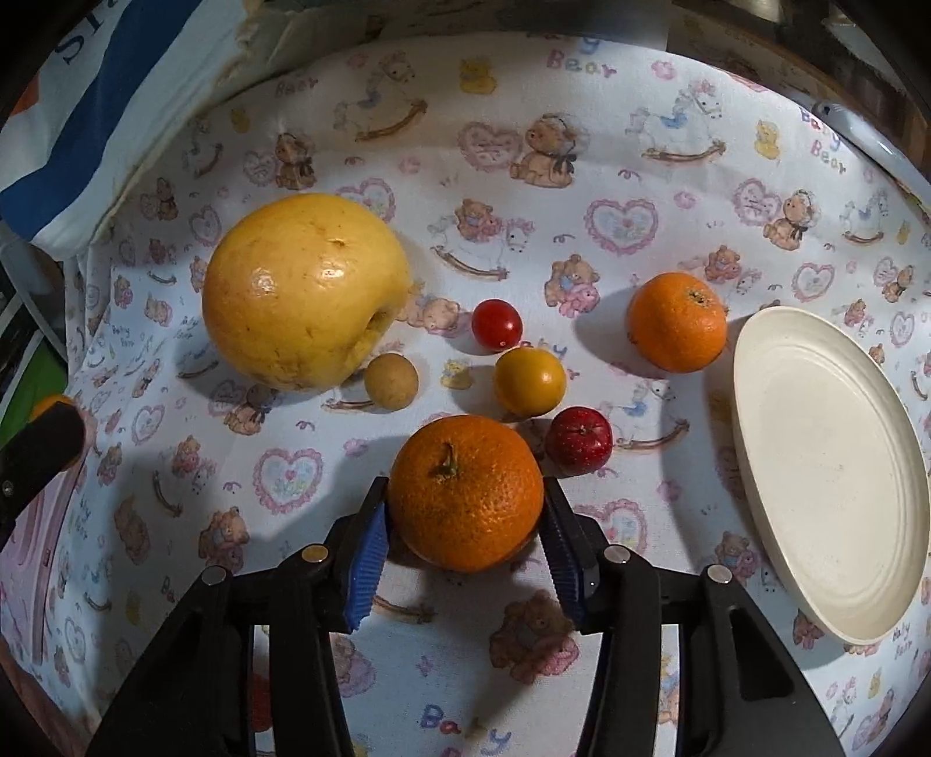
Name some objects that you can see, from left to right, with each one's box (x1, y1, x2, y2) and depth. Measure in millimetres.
- brown longan: [364, 353, 419, 411], 144 mm
- red cherry tomato: [471, 299, 523, 351], 161 mm
- yellow cherry tomato: [493, 346, 566, 418], 133 mm

